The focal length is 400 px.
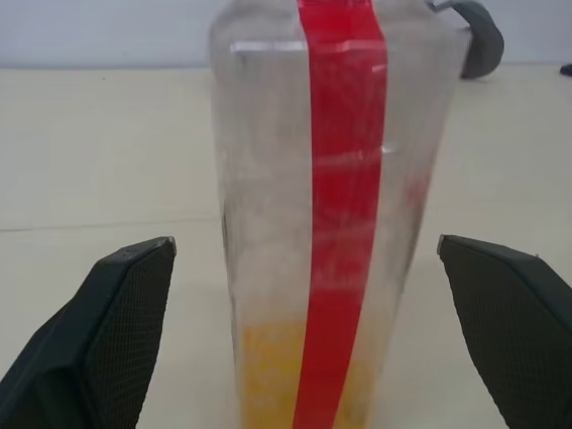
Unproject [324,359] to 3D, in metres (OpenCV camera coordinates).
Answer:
(0.010, 0.037, 0.101)

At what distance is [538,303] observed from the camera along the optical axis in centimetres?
6.8

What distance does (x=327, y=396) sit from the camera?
0.104 metres

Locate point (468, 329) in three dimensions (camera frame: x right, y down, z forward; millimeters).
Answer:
(41, 26, 89)

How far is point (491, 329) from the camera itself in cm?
8.0

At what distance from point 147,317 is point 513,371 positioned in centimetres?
7.0

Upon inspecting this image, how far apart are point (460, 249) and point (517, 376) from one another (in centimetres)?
3.0

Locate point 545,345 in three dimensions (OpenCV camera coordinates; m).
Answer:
(0.043, 0.022, 0.066)

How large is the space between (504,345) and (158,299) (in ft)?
0.233

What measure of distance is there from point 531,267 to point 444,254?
0.023 metres

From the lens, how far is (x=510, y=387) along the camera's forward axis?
0.074 m

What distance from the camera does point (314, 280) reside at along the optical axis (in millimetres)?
94

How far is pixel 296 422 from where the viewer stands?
0.348 feet

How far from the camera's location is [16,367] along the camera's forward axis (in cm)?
5.7

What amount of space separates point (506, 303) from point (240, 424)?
10.2 centimetres

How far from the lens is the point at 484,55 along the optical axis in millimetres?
507

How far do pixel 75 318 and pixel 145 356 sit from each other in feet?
0.065

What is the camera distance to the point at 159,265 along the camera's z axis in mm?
90
